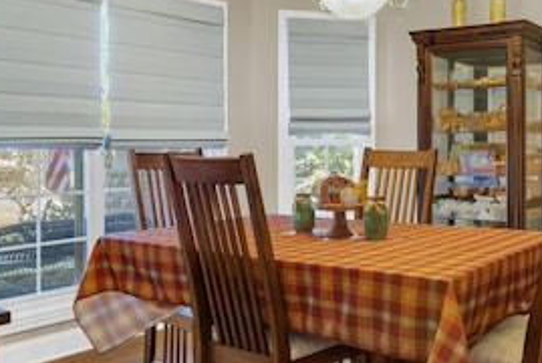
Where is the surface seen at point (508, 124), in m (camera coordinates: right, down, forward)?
(1.39, -0.34, 3.89)

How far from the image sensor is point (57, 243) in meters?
3.95

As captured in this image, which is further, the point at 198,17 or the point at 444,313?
the point at 198,17

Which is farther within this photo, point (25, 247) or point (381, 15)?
point (381, 15)

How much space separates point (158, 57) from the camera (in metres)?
4.18

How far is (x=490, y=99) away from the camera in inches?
160

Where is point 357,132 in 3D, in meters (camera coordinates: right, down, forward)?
(0.62, -0.35, 4.82)

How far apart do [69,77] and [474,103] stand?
7.58ft

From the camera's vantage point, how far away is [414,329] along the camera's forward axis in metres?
1.92

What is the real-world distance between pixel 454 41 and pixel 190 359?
2.35 meters

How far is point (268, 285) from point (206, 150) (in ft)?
8.14

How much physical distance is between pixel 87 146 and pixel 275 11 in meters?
1.61

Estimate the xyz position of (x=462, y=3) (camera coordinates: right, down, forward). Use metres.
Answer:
(1.21, -1.13, 4.21)

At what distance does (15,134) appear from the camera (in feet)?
11.8

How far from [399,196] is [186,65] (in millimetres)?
1694

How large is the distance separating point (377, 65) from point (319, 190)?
7.73ft

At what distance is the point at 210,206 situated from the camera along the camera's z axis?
88.7 inches

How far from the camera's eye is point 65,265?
401cm

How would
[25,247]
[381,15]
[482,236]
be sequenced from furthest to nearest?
[381,15]
[25,247]
[482,236]

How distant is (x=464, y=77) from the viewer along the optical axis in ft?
13.7

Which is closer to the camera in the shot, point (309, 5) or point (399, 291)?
point (399, 291)

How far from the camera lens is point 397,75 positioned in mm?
4721

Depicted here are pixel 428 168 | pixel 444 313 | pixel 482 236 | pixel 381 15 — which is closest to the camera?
pixel 444 313
